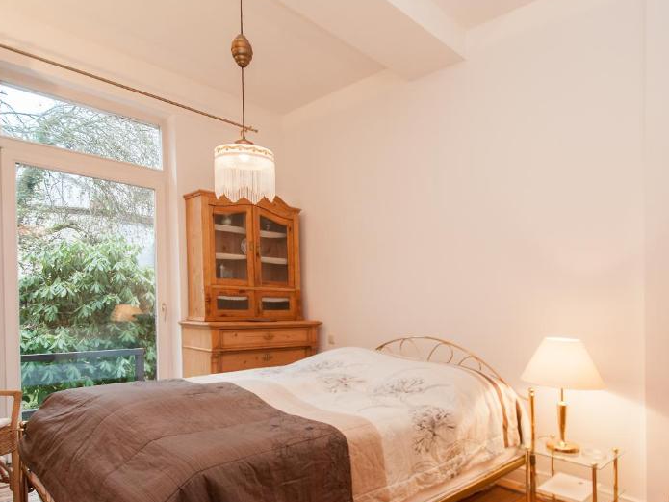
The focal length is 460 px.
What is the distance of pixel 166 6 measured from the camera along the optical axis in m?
2.75

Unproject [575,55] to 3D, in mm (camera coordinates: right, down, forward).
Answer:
(1278, -1032, 2508)

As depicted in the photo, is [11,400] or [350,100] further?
[350,100]

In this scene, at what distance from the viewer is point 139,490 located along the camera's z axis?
115 cm

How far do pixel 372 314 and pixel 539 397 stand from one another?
4.20 feet

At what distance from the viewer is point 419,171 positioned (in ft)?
10.4

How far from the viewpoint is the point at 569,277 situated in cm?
243

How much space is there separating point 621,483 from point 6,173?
3838 millimetres

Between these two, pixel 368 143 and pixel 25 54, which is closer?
pixel 25 54

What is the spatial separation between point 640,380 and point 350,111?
2.63 metres

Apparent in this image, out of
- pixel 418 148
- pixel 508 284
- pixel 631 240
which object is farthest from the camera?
pixel 418 148

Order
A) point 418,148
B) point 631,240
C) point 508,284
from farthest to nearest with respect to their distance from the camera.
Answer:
1. point 418,148
2. point 508,284
3. point 631,240

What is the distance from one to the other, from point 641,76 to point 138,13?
276cm

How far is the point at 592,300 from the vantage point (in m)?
2.34

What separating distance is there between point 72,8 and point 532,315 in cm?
320

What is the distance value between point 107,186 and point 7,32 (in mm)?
1035

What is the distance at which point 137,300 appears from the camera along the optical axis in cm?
338

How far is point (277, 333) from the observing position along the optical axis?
11.3ft

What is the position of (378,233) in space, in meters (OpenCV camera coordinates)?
(0.33, -0.12, 3.41)

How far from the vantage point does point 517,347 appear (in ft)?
8.56

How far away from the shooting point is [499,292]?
2.71 meters

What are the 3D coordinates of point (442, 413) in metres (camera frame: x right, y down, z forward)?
(0.46, 0.70, 1.93)

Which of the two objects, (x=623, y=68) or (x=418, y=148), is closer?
(x=623, y=68)
